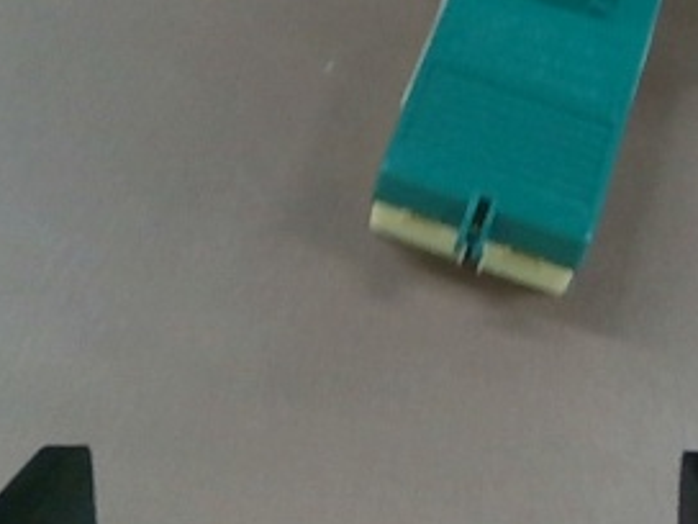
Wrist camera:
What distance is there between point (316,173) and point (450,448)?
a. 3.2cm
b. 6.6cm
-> b. 6.6cm
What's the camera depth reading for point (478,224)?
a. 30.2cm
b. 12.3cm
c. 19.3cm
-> c. 19.3cm
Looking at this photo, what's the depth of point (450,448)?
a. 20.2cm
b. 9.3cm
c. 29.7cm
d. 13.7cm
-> a. 20.2cm
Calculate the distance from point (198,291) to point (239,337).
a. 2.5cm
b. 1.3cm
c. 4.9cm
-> b. 1.3cm
